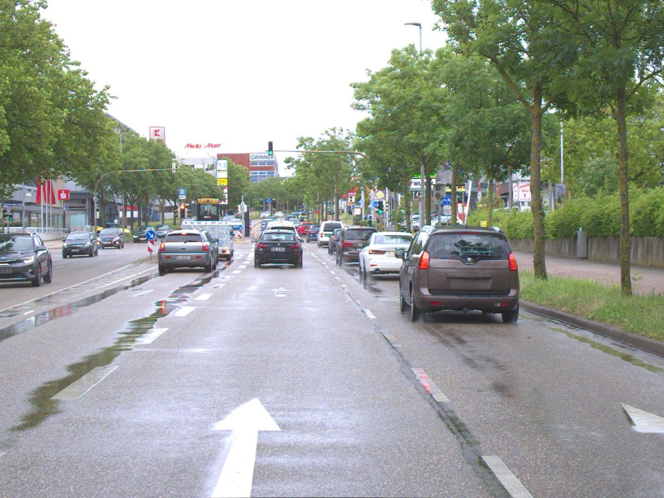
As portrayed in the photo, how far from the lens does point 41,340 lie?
1939 cm

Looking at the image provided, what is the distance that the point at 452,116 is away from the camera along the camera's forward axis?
4767 cm

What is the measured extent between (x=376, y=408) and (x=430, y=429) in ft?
4.58

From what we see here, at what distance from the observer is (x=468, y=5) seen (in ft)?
100

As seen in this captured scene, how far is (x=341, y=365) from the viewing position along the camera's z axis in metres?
16.1

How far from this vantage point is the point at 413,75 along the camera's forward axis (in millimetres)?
49109

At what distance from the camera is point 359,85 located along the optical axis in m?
55.5

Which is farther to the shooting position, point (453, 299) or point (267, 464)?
point (453, 299)

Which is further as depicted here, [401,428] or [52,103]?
[52,103]

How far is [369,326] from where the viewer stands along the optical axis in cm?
2263

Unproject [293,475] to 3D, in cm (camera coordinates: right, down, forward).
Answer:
(-25, 142, 901)

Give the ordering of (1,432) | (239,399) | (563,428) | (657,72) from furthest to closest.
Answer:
(657,72)
(239,399)
(563,428)
(1,432)

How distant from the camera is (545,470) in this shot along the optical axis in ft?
30.2

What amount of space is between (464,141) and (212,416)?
29110 millimetres

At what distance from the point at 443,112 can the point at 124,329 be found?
27.6m

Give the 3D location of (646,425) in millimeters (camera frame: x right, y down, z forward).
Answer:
(2522, 1404, 11449)

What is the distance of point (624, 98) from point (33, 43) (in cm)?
3441

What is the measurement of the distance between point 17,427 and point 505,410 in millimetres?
4103

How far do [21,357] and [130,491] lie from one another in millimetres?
8950

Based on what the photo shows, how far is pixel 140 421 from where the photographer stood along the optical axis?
11.2m

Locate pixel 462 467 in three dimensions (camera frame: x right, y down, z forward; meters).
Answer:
(0.87, 1.44, 9.42)

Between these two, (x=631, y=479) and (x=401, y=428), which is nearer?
(x=631, y=479)

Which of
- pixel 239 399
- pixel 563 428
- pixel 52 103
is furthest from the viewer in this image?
pixel 52 103
